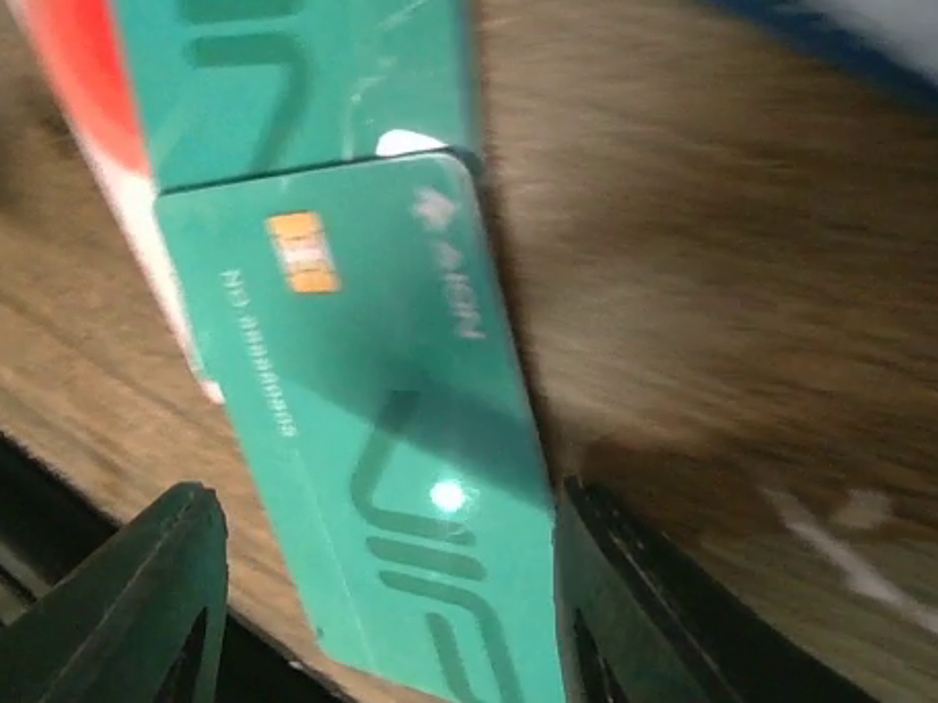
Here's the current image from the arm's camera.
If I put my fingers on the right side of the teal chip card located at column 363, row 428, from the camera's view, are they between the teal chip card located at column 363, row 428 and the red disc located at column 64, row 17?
No
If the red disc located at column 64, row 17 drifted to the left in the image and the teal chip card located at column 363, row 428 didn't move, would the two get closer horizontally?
No
